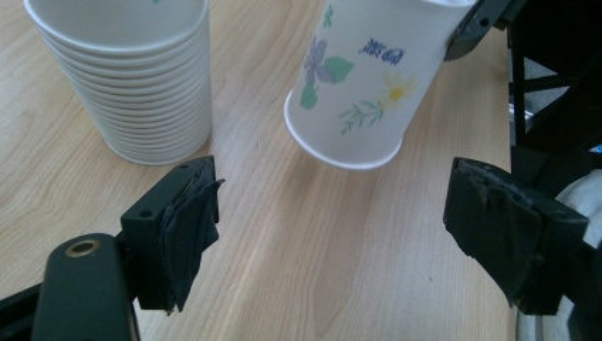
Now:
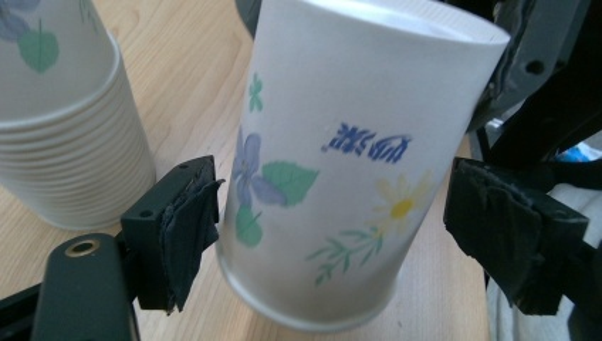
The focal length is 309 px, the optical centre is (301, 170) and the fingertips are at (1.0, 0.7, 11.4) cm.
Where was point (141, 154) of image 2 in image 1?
[206, 98]
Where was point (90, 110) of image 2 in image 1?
[177, 48]
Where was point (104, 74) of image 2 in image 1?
[194, 16]
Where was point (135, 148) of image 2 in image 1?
[204, 91]
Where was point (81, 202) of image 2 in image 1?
[154, 136]
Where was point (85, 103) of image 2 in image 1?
[175, 40]
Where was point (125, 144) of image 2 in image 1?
[198, 85]
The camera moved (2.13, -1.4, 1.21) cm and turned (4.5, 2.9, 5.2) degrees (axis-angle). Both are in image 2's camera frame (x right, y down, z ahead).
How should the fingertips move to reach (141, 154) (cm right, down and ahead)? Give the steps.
Same point in image 1: (206, 98)
Lens distortion: small
With the camera's turn undone = (206, 98) rotated by (-4.5, -2.9, -5.2) degrees = (185, 132)
Shift in x = 185 - 141 = 44 px
Pixels from centre = 185 - 301 = -116 px
Depth = (focal length × move right - pixels from centre × move ahead) / shift = (309 × 2.13 - (-116) × 1.21) / 44 = (658.17 - (-140.36)) / 44 = 798.53 / 44 = 18.1 cm
Right of the camera = (x - centre x) × depth / focal length = (141 - 301) × 18.1 / 309 = -9.4 cm
Down from the camera = (y - centre y) × depth / focal length = (154 - 170) × 18.1 / 309 = -0.9 cm
Offset = (right, down, depth) - fingertips = (-9.4, -0.9, 18.1) - (1.0, 0.7, 11.4) = (-10.4, -1.6, 6.7) cm
Between the fingers? no
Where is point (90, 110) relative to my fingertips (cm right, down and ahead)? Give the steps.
Same point in image 1: (177, 48)
Lens distortion: small
With the camera's turn undone = (177, 48) rotated by (-4.5, -2.9, -5.2) degrees = (152, 85)
Shift in x = 152 - 90 = 62 px
Pixels from centre = 152 - 301 = -149 px
Depth = (focal length × move right - pixels from centre × move ahead) / shift = (309 × 2.13 - (-149) × 1.21) / 62 = (658.17 - (-180.29)) / 62 = 838.46 / 62 = 13.5 cm
Right of the camera = (x - centre x) × depth / focal length = (90 - 301) × 13.5 / 309 = -9.2 cm
Down from the camera = (y - centre y) × depth / focal length = (110 - 170) × 13.5 / 309 = -2.6 cm
Offset = (right, down, depth) - fingertips = (-9.2, -2.6, 13.5) - (1.0, 0.7, 11.4) = (-10.2, -3.3, 2.1) cm
Between the fingers? no
